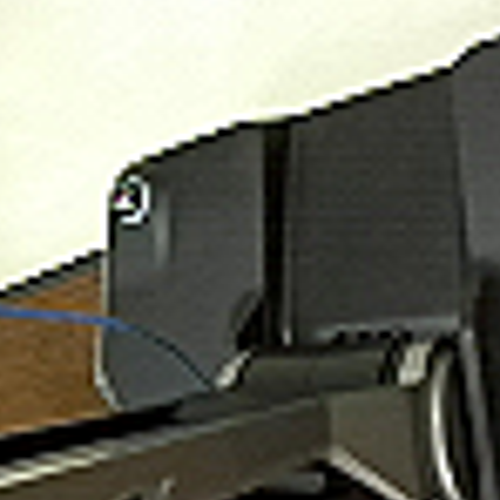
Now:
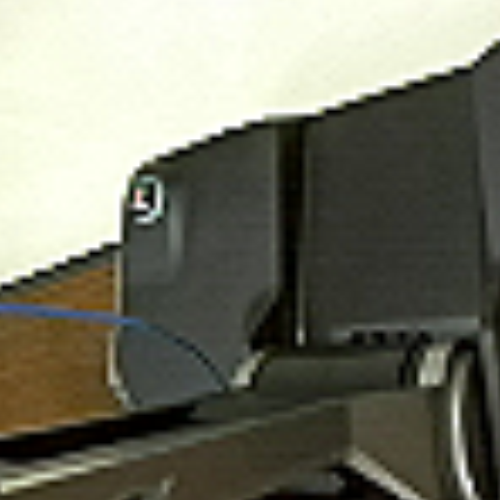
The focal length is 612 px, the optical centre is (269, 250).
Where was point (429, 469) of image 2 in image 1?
[409, 465]
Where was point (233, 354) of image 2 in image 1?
[219, 354]
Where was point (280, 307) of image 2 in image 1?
[264, 307]
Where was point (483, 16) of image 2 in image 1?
[461, 19]
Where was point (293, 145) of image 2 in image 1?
[278, 145]
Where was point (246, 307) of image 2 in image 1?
[232, 307]
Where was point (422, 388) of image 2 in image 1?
[402, 387]
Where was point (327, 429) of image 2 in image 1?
[308, 427]
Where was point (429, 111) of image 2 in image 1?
[410, 111]
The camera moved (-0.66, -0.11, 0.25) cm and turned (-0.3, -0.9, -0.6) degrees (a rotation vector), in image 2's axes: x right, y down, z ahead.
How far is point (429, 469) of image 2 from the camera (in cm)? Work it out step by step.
Match in image 1: (409, 465)
Lens distortion: small
With the camera's turn undone = (409, 465) rotated by (0.3, 0.9, 0.6) degrees = (417, 464)
Disparity in x = 417 − 429 = -12 px
Pixels from centre = 417 − 269 = 148 px
Depth = (focal length × move right − pixels from centre × move ahead) ÷ disparity = (612 × (-0.66) − 148 × 0.25) ÷ (-12) = (-403.92 − 37) ÷ (-12) = -440.92 ÷ (-12) = 36.7 cm
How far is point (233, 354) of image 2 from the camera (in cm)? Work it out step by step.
Match in image 1: (219, 354)
Lens distortion: small
With the camera's turn undone = (219, 354) rotated by (0.3, 0.9, 0.6) degrees = (228, 350)
Disparity in x = 228 − 233 = -5 px, too small to triangulate
Estimated depth ≈ 58.6 cm
